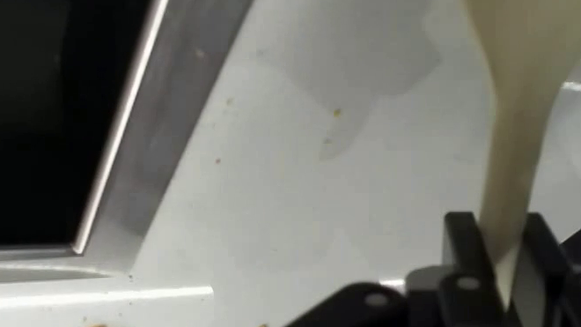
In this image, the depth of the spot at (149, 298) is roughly 9.4 in.
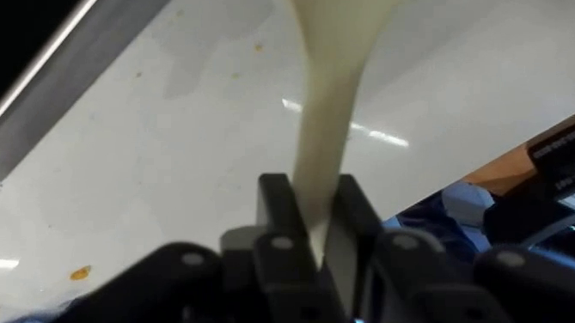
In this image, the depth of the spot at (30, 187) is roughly 8.0 in.
